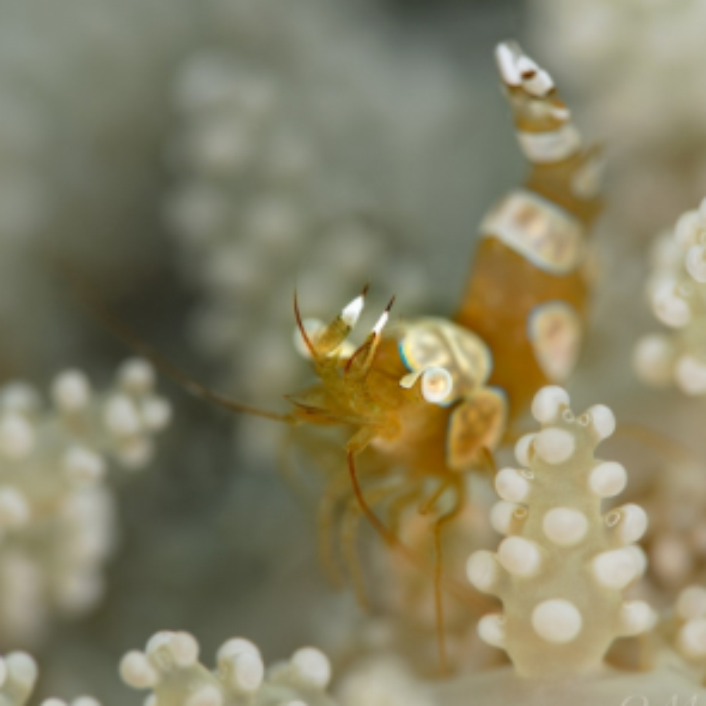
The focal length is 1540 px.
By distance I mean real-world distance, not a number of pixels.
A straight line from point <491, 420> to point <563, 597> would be 8 millimetres long.
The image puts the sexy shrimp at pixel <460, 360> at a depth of 35 millimetres.
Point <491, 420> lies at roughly 35 millimetres from the camera.
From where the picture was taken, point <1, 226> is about 39 millimetres away.
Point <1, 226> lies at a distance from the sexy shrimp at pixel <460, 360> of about 12 millimetres.
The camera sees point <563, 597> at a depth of 28 millimetres.
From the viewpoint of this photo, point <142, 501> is 39 millimetres away.
